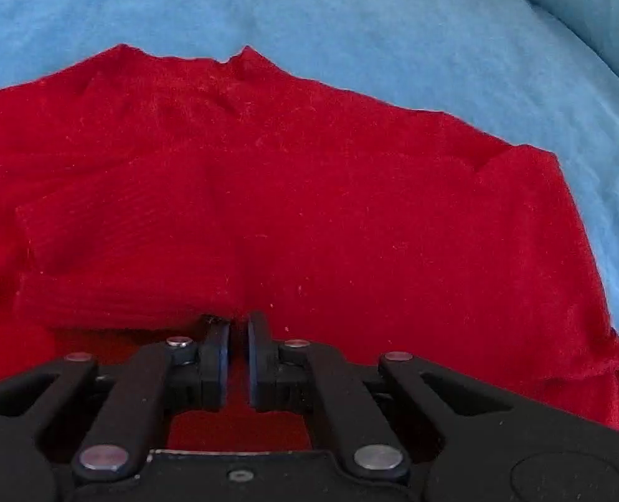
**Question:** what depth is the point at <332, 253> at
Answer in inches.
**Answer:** 7.3 in

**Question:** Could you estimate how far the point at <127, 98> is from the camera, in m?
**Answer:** 0.225 m

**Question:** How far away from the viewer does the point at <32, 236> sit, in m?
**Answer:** 0.151 m

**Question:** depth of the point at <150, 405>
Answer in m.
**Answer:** 0.076 m

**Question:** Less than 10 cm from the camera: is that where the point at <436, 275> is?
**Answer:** no

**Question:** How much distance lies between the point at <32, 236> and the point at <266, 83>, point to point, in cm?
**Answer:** 16.5 cm

